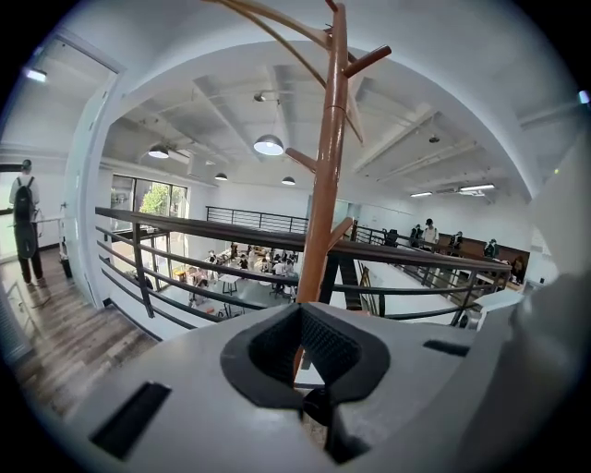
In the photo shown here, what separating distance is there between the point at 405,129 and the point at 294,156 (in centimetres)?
388.4

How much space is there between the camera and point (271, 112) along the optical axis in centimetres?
269.6

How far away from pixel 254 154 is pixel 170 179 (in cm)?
322.3

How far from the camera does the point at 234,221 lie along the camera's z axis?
6071 millimetres

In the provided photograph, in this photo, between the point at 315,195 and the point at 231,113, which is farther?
the point at 231,113

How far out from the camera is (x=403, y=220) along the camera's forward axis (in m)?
5.696

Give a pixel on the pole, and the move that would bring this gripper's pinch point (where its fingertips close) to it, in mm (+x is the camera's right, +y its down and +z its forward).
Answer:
[323,186], offset (25, -113, 54)

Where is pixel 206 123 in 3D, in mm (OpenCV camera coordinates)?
(-2473, -3063, 2826)

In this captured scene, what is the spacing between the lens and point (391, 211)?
5.774 meters

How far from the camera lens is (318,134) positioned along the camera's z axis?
11.922 feet

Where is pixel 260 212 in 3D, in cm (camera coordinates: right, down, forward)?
(-158.3, -101.0, 605.5)

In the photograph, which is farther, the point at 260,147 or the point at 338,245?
the point at 260,147

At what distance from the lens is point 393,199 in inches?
225.01

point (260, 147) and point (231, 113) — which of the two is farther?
point (231, 113)

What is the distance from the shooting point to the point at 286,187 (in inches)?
232.12

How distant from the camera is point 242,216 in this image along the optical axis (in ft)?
19.877

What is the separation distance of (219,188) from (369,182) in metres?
6.940

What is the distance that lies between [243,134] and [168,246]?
5034 millimetres

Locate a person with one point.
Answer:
(23, 223)
